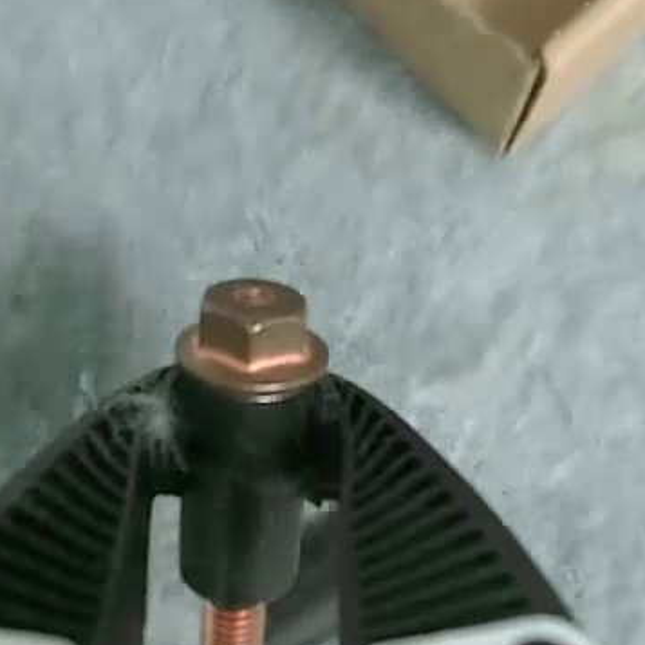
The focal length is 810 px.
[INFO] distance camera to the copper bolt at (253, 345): 10.5 cm.
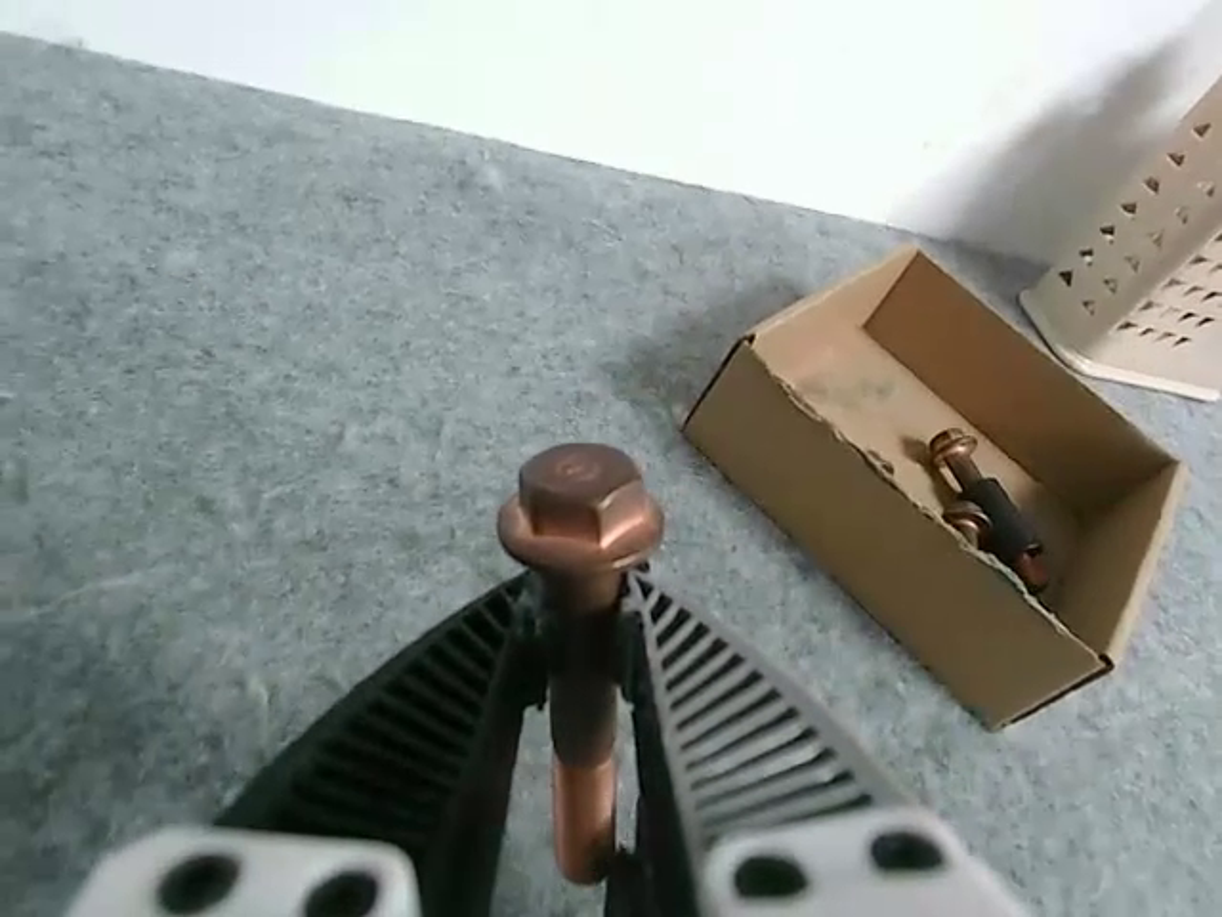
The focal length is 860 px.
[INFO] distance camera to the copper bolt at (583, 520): 10.3 cm.
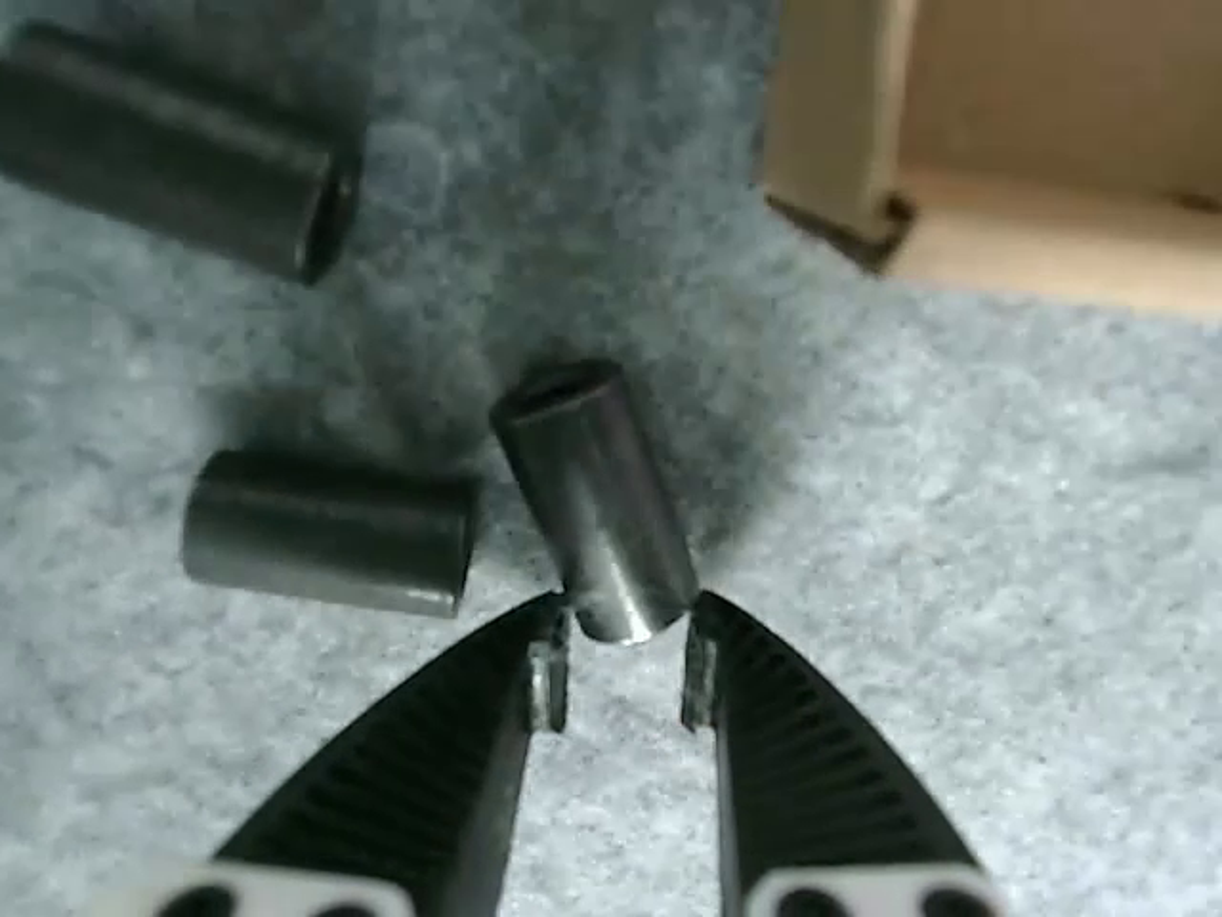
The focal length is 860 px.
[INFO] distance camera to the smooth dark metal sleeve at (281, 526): 10.8 cm.
